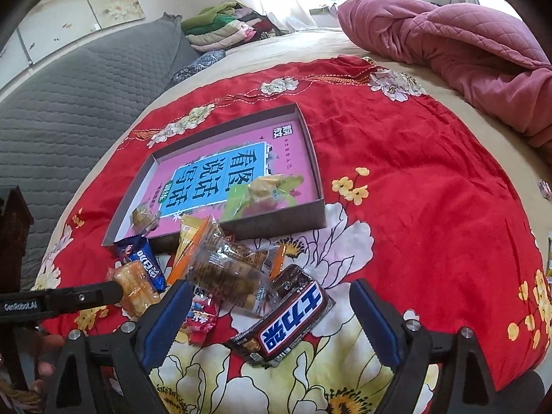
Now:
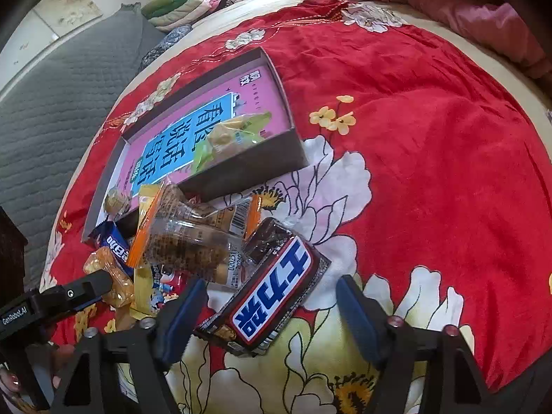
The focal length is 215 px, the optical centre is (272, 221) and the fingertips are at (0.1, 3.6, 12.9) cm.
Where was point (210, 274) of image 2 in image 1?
[241, 301]
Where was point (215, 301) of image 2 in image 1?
[237, 322]
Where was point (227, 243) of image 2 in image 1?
[258, 279]
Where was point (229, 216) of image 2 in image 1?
[263, 258]
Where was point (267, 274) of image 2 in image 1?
[290, 305]
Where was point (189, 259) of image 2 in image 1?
[226, 287]
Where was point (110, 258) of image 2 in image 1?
[143, 271]
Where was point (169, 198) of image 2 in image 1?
[216, 235]
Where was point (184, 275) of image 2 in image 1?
[216, 298]
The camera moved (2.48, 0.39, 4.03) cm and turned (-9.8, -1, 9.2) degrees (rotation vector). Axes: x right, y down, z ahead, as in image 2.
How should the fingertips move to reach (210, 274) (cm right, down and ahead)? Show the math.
In image 1: (241, 301)
Lens distortion: small
Corrected for the turn = (241, 301) rotated by (9.8, 1, -9.2) degrees = (256, 265)
Parallax in x = 256 − 210 = 46 px
Pixels from centre = 256 − 272 = -16 px
Depth = (focal length × move right − pixels from centre × move ahead) ÷ parallax = (215 × 2.48 − (-16) × 4.03) ÷ 46 = (533.2 − (-64.48)) ÷ 46 = 597.68 ÷ 46 = 13.0 cm
Right of the camera ≈ -3.9 cm
Down from the camera ≈ 3.4 cm
From the fingertips = (right, down, depth) − fingertips = (-3.9, 3.4, 13.0) − (0.1, 3.6, 12.9) = (-4.0, -0.2, 0.1) cm
Between the fingers? maybe
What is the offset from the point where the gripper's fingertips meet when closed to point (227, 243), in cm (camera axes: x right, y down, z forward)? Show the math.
In image 1: (258, 279)
Lens distortion: small
Corrected for the turn = (258, 279) rotated by (9.8, 1, -9.2) degrees = (268, 242)
Parallax in x = 268 − 227 = 41 px
Pixels from centre = 268 − 272 = -4 px
Depth = (focal length × move right − pixels from centre × move ahead) ÷ parallax = (215 × 2.48 − (-4) × 4.03) ÷ 41 = (533.2 − (-16.12)) ÷ 41 = 549.32 ÷ 41 = 13.4 cm
Right of the camera = (x − centre x) × depth ÷ focal length = (227 − 272) × 13.4 ÷ 215 = -2.8 cm
Down from the camera = (y − centre y) × depth ÷ focal length = (243 − 221) × 13.4 ÷ 215 = 1.4 cm
From the fingertips = (right, down, depth) − fingertips = (-2.8, 1.4, 13.4) − (0.1, 3.6, 12.9) = (-2.9, -2.2, 0.5) cm
Between the fingers? no
